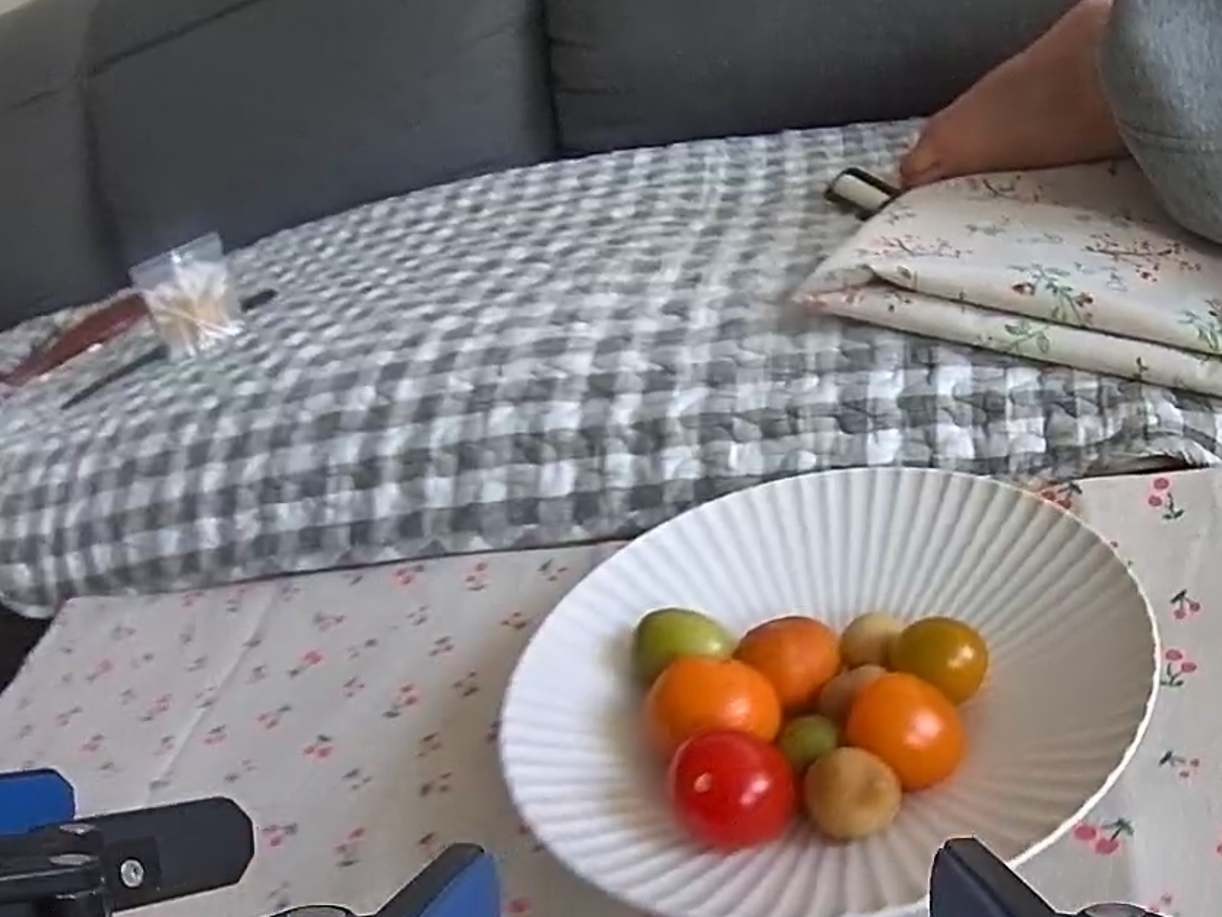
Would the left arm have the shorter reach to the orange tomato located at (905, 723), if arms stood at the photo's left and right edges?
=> No
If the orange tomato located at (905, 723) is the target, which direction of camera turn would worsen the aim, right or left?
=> Left
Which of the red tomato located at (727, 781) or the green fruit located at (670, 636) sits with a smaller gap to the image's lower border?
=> The red tomato
